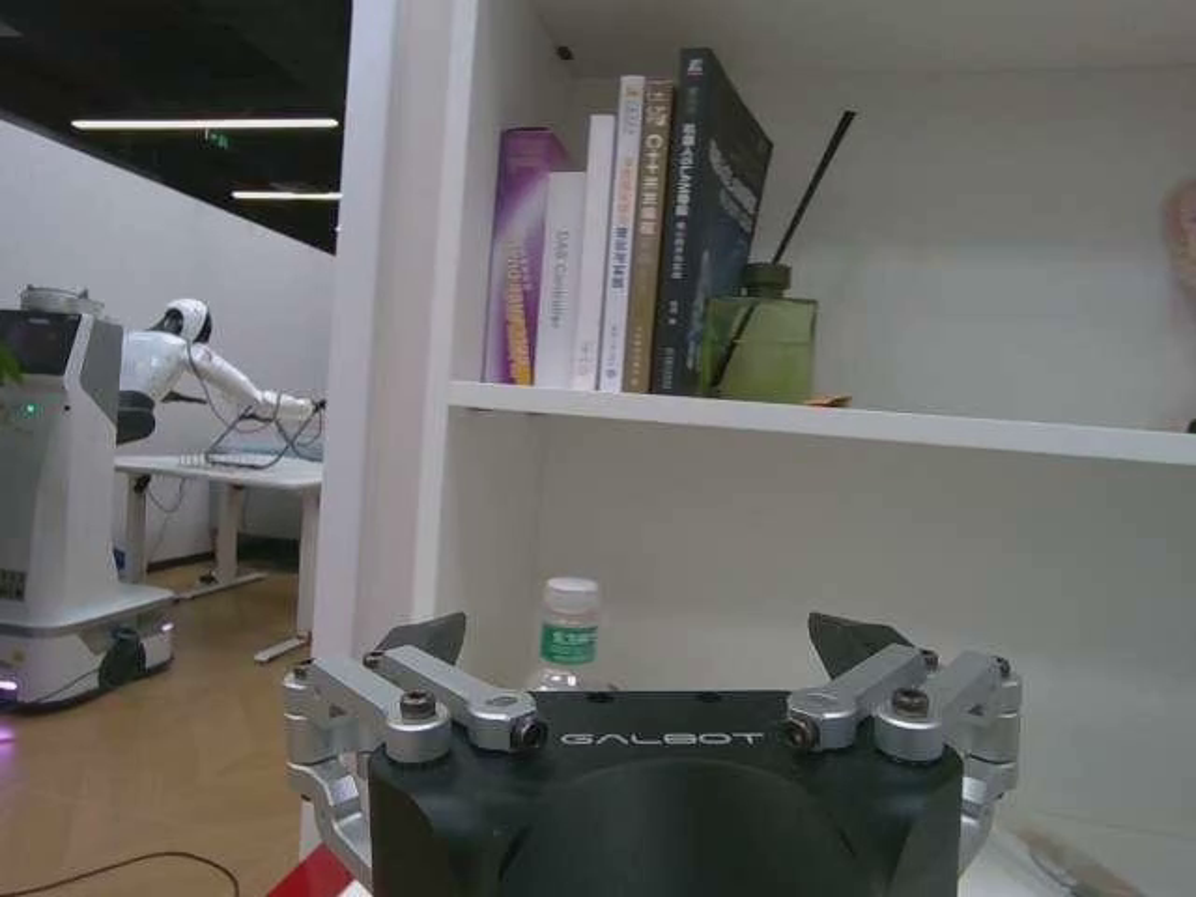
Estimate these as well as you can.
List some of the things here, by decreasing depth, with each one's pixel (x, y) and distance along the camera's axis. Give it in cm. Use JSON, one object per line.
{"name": "white table", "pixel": [301, 477], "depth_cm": 310.5}
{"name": "white humanoid robot", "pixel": [156, 357], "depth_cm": 267.0}
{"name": "green glass bottle", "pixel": [759, 342], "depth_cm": 59.3}
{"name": "dark blue book", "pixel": [720, 154], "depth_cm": 57.8}
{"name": "purple book", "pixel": [527, 157], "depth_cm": 57.4}
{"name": "white book", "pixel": [565, 206], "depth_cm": 57.0}
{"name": "white book", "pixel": [600, 154], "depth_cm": 55.5}
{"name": "white book", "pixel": [632, 88], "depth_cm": 54.8}
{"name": "brown book", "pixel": [653, 159], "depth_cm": 54.6}
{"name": "clear plastic water bottle", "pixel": [570, 610], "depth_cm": 53.5}

